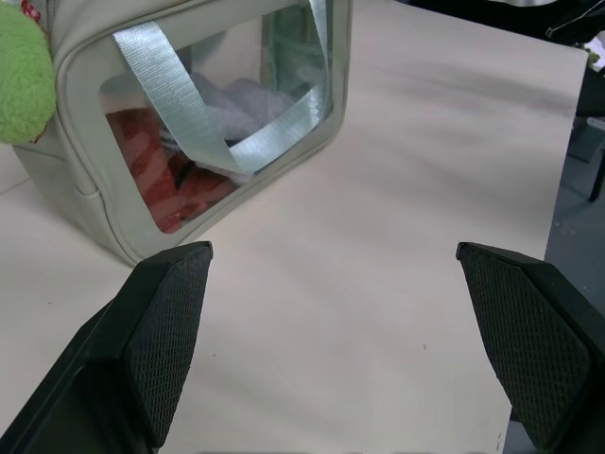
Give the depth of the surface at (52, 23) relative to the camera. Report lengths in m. 0.155
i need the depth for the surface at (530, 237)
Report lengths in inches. 11.8
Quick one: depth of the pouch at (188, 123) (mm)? 201
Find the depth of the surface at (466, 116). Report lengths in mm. 430
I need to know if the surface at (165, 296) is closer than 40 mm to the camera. no
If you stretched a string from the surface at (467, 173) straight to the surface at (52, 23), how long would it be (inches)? 13.0
